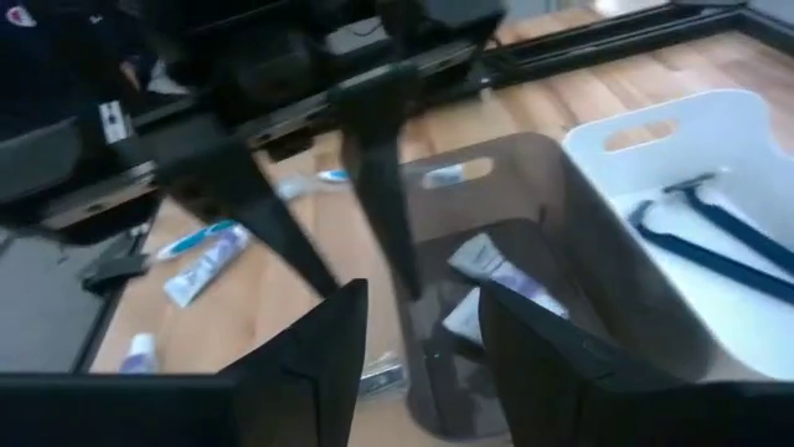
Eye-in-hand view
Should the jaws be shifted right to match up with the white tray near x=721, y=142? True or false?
true
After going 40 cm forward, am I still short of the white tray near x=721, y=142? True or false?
false
